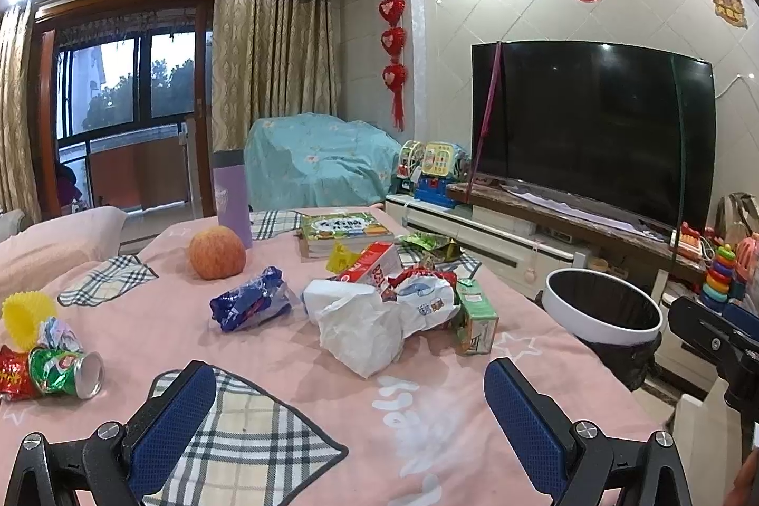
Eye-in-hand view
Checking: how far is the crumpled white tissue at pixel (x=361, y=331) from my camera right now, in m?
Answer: 0.292 m.
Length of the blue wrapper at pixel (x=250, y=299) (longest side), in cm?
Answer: 9.6 cm.
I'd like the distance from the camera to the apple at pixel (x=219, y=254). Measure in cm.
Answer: 47.8 cm.
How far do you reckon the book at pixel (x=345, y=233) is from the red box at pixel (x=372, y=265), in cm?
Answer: 21.9 cm.
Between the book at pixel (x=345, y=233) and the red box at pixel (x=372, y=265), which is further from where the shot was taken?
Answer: The book.
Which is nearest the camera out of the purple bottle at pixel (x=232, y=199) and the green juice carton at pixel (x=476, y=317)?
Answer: The green juice carton.
